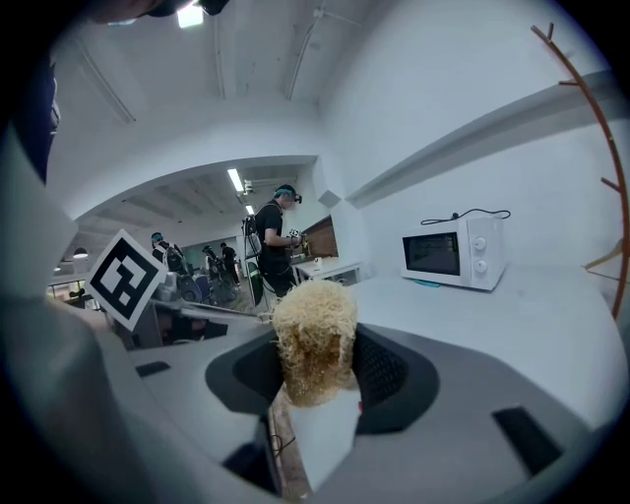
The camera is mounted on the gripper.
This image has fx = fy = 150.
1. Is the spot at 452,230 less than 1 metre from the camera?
Yes.
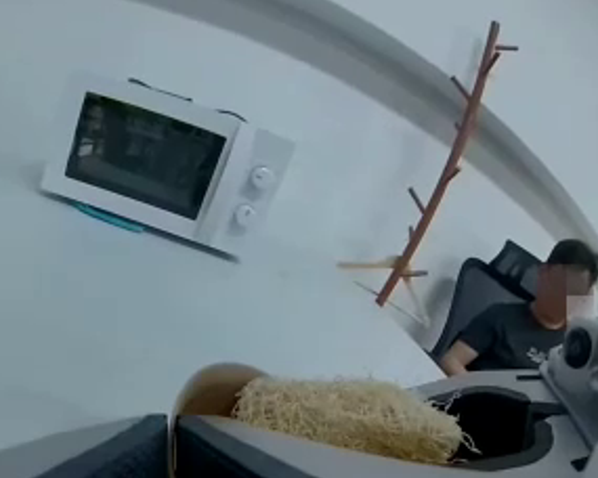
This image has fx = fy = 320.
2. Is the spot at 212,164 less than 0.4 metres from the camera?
No.
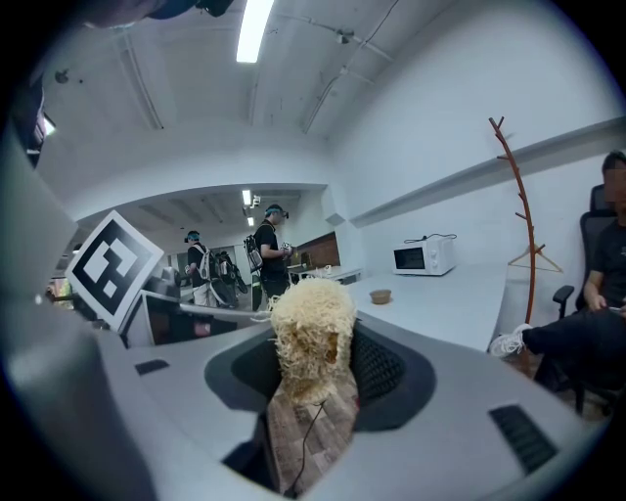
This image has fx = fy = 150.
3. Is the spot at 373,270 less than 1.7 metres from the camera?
No.
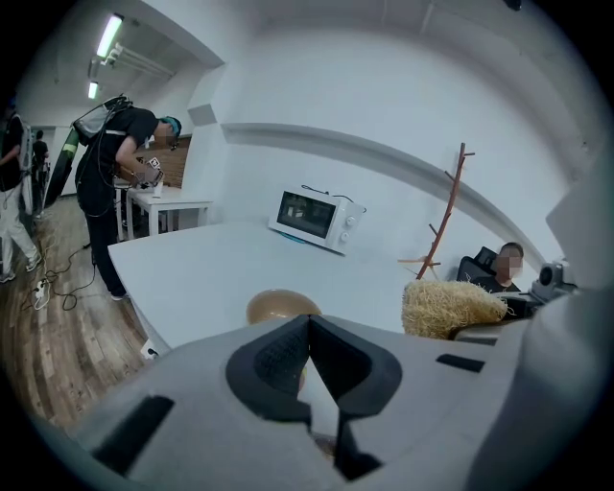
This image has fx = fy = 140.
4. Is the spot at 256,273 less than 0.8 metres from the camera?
Yes.
